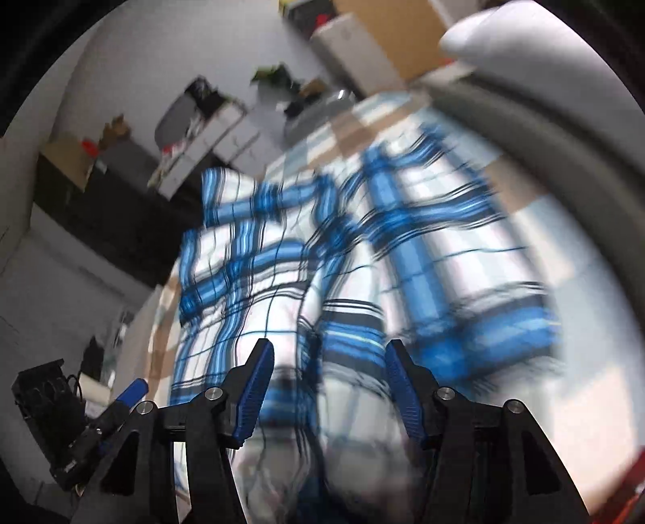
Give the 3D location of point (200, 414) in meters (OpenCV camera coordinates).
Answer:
(-0.040, 0.044, 0.062)

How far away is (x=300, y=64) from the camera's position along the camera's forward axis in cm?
133.6

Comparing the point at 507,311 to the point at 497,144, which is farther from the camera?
the point at 497,144

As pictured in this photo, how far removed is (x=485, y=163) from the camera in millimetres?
179

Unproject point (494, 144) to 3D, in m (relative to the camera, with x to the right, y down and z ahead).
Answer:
(0.166, -0.132, 0.179)

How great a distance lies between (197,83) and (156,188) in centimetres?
90.6

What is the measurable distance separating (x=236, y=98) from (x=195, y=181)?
0.768 metres

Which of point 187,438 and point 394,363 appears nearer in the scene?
point 187,438

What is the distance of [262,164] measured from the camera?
1.563 m

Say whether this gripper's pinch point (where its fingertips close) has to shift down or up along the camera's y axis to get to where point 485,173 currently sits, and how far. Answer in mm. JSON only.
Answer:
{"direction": "up", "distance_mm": 129}

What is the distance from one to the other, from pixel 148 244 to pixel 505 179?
256.0cm

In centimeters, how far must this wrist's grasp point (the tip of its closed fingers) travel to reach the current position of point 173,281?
60.1

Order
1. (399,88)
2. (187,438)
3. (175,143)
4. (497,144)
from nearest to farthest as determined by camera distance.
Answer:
(187,438) → (497,144) → (399,88) → (175,143)

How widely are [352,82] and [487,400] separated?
5.421 feet

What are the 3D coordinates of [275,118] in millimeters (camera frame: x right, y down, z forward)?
(-413, -1242, 1628)

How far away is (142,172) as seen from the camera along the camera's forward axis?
59.64 inches

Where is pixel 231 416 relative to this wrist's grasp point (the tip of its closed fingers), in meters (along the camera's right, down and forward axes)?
(-0.032, 0.009, -0.062)

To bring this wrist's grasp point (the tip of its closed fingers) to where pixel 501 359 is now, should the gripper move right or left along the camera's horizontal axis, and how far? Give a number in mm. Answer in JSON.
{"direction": "right", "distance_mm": 91}

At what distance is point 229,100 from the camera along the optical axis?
127.5 cm

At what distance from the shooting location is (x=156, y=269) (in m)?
2.177

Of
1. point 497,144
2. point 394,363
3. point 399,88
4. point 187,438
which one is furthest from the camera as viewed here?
point 399,88

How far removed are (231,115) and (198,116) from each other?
1.199 ft

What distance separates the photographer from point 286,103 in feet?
4.961

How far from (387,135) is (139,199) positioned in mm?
2076

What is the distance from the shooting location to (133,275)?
2206 mm

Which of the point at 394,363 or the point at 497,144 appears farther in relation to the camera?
the point at 497,144

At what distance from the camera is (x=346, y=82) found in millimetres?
1252
